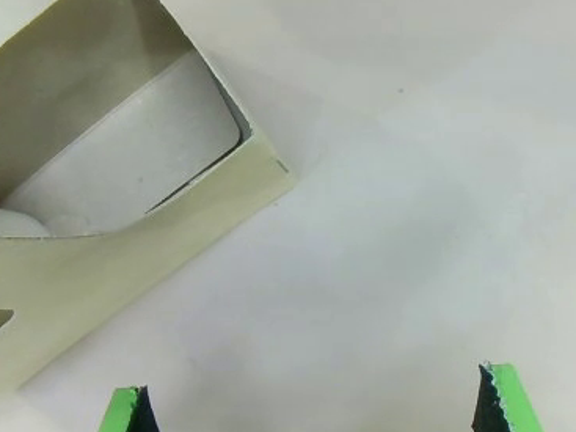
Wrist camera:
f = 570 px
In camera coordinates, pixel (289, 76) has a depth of 10.0 inches.
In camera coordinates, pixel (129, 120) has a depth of 10.4 inches.
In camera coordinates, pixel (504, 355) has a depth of 8.8 inches.
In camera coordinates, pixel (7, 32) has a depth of 11.3 inches.
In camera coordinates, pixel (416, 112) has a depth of 9.5 inches.
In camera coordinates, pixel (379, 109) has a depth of 9.6 inches.
